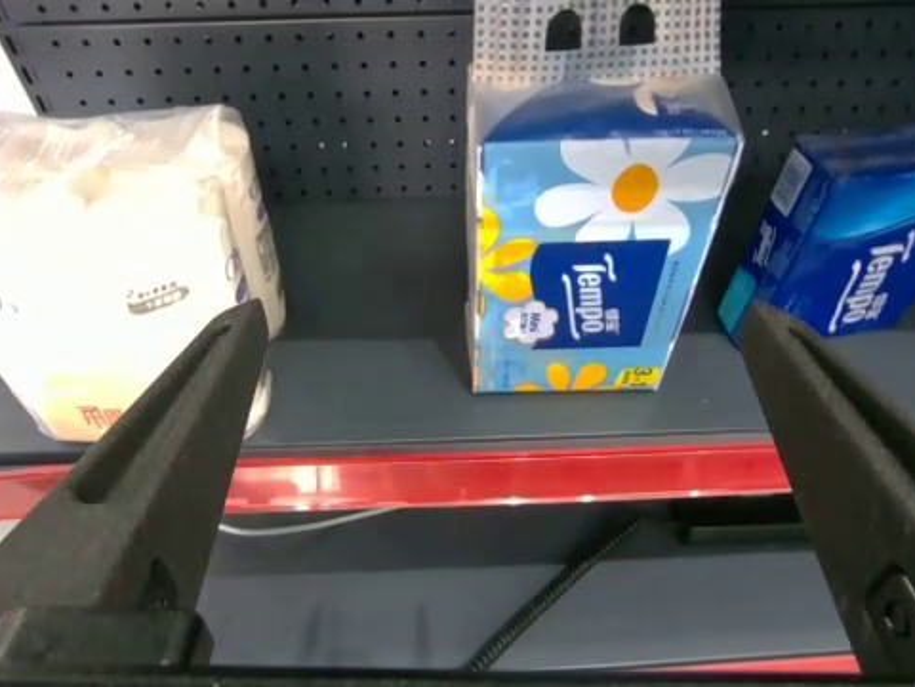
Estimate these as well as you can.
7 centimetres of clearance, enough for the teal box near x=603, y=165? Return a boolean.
false
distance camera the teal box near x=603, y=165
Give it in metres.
Roughly 0.314 metres.
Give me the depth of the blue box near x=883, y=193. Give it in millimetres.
It's 373 millimetres away.
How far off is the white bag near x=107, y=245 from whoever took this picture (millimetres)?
307 millimetres or so.
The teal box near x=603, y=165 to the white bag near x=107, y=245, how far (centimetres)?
Close to 25.0 centimetres.
